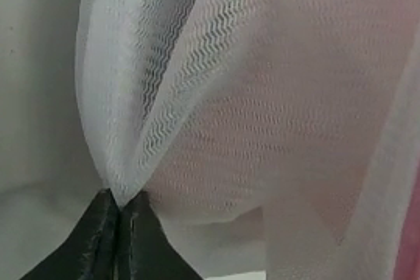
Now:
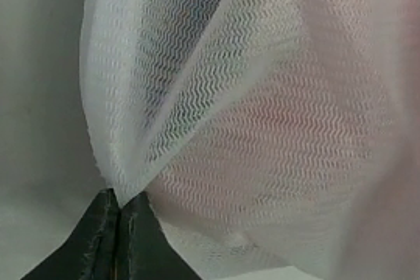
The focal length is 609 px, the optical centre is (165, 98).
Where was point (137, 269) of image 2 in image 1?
on the gripper
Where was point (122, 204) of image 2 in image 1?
on the gripper
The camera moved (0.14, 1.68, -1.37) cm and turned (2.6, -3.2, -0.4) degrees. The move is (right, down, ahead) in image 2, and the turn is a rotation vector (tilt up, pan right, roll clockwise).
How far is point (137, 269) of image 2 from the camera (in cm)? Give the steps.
Match in image 1: it moves with the camera, so can't triangulate
Depth ~ 9.3 cm
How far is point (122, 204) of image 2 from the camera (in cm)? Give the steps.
Match in image 1: it moves with the camera, so can't triangulate
Depth ~ 13.3 cm
